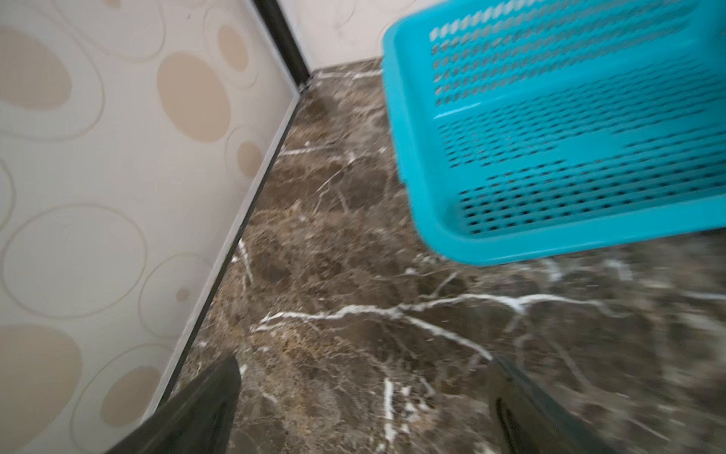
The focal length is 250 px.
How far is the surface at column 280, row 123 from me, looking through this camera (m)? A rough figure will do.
0.50 m.
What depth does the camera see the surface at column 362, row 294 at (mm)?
I'd estimate 250 mm.
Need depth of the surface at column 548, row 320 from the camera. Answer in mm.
That's 197 mm.
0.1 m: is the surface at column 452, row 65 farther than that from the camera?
Yes.
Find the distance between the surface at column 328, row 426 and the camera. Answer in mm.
Roughly 207 mm.
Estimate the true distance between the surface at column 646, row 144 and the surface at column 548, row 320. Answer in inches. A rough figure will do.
Just about 7 in.
